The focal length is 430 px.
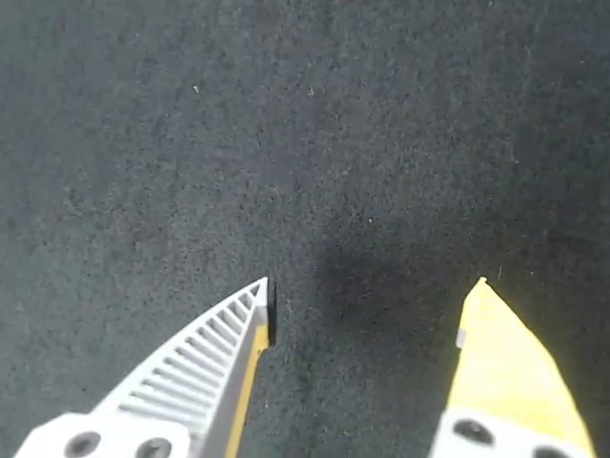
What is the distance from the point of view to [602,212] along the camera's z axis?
0.143m

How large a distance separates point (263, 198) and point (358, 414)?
8.1 centimetres

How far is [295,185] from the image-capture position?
5.88 inches

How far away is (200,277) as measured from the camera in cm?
15.2

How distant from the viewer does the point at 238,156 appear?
15.1 cm

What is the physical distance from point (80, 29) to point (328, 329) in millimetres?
137

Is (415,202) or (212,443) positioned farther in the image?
(415,202)

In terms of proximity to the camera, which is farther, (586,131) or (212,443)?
(586,131)

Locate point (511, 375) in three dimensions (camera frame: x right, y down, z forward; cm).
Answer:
(4.4, 3.1, 8.9)

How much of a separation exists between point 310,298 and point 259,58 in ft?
0.276

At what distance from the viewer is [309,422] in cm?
15.0

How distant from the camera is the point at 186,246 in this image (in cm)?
15.3

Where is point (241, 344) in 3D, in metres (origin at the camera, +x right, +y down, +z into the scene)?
(-0.012, 0.028, 0.099)

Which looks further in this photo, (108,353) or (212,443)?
(108,353)

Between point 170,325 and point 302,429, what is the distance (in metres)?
0.058

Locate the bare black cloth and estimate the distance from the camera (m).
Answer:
(287, 142), 0.149 m

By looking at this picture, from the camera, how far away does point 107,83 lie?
15.4 cm

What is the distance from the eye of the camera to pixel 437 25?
145 millimetres
